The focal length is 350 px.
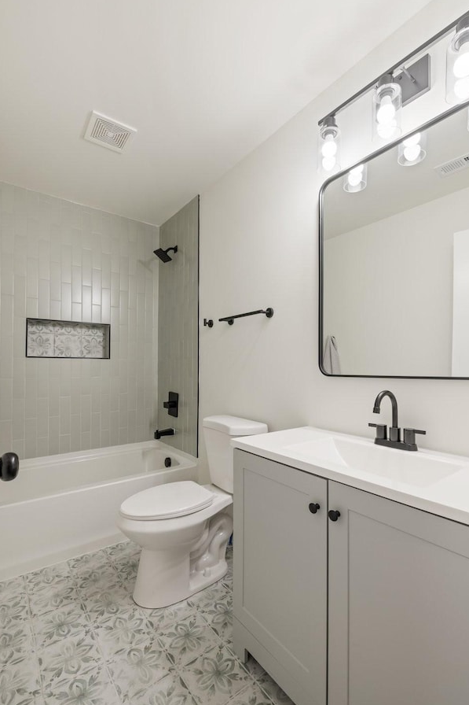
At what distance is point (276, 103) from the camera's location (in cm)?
169

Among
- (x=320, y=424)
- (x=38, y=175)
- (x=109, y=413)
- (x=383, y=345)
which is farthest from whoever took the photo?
(x=109, y=413)

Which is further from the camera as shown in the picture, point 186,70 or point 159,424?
point 159,424

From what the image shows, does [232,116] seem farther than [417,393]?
Yes

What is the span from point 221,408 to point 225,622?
1.11 m

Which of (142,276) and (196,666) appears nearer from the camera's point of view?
(196,666)

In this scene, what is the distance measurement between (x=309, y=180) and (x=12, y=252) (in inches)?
80.8

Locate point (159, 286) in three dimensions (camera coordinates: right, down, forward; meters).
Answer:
(-0.67, -0.59, 3.14)

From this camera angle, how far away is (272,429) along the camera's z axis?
72.5 inches

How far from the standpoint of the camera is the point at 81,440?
270 centimetres

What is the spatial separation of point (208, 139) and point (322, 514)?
196 cm

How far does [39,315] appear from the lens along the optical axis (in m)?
2.55

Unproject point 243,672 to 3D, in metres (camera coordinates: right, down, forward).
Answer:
(0.03, 1.12, 1.22)

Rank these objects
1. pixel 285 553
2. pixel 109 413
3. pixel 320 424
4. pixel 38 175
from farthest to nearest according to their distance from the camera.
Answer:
pixel 109 413, pixel 38 175, pixel 320 424, pixel 285 553

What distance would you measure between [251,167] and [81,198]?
139 centimetres

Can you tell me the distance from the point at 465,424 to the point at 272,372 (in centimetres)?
93

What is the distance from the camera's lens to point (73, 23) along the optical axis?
134 centimetres

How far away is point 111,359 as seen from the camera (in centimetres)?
288

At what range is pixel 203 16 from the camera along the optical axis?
130 cm

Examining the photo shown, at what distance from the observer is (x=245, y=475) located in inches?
49.3

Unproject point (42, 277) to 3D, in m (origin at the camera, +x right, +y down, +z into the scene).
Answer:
(-1.39, -0.54, 2.57)

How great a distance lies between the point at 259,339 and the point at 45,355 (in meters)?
1.67

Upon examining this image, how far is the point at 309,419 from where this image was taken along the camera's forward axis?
1620 mm
